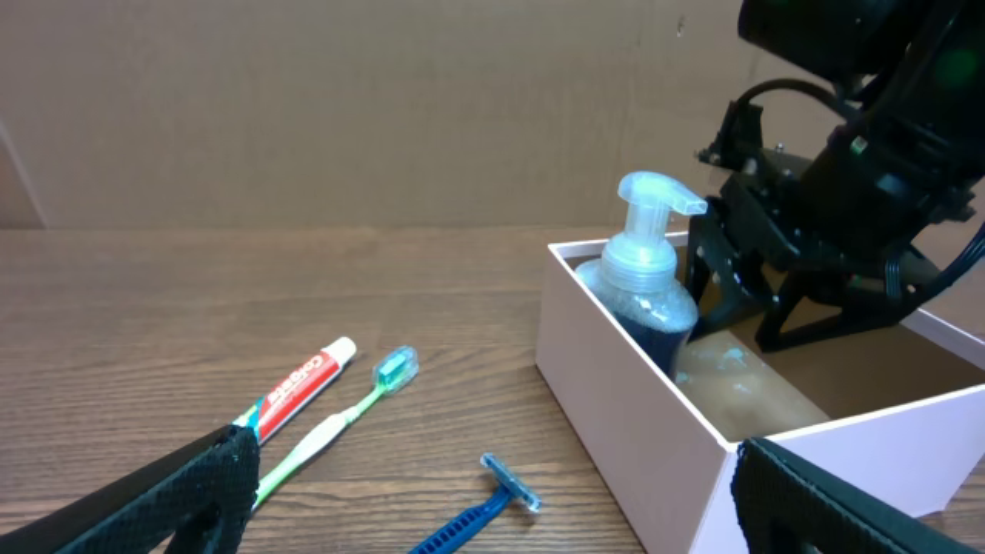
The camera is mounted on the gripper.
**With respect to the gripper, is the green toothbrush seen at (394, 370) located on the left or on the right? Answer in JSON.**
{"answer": "left"}

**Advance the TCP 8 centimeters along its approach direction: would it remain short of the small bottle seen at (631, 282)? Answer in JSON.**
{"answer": true}

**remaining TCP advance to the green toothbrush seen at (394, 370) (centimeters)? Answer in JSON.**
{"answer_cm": 21.6}

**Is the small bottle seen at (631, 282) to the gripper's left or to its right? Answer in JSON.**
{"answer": "right"}

